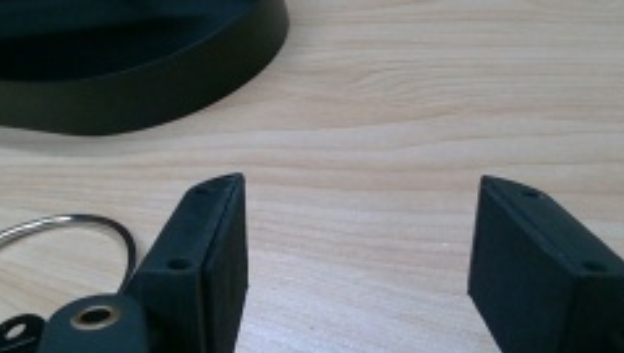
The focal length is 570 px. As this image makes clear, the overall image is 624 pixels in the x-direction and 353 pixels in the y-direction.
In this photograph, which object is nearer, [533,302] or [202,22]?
[533,302]

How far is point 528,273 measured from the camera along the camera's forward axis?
0.084 meters

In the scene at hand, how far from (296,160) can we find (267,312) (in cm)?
7.1

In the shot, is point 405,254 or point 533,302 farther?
point 405,254

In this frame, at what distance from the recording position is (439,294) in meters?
0.166

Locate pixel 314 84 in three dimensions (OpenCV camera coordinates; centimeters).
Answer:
(0.1, -4.1, 26.1)

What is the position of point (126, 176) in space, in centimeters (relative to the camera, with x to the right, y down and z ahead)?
(-7.7, 0.0, 23.6)

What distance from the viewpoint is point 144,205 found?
0.220 m

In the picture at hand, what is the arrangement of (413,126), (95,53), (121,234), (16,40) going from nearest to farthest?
(121,234)
(413,126)
(95,53)
(16,40)

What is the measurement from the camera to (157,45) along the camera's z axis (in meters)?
0.316

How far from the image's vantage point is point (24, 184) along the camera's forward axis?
24.5 cm

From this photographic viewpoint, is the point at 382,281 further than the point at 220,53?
No

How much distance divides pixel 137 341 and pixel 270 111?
0.194 meters

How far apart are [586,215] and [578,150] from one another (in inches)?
1.25

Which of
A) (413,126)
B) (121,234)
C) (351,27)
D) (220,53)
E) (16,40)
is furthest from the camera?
(16,40)

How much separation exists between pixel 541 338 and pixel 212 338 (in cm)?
4.6

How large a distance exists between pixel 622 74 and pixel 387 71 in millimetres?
95

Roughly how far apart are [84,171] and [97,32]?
134mm

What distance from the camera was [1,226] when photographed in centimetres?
22.7

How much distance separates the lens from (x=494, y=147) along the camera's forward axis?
208mm

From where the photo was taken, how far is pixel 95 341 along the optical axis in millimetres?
64

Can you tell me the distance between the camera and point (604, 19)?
10.13 inches

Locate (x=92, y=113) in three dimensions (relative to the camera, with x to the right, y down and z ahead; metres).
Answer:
(-0.097, -0.028, 0.254)
